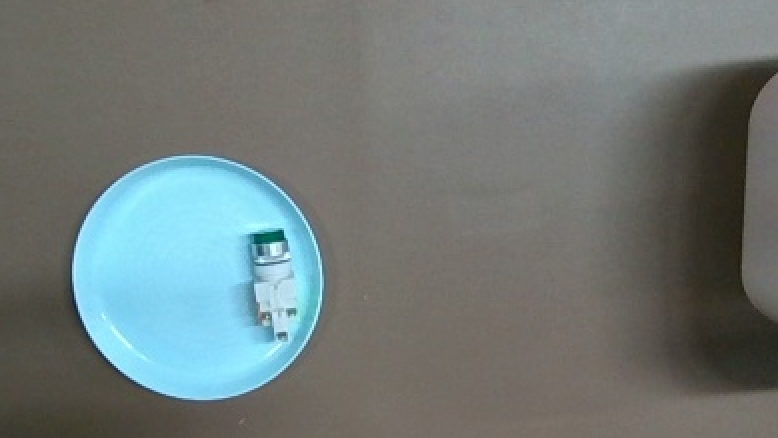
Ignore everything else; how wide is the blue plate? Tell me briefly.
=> The real-world width of the blue plate is close to 186 mm.
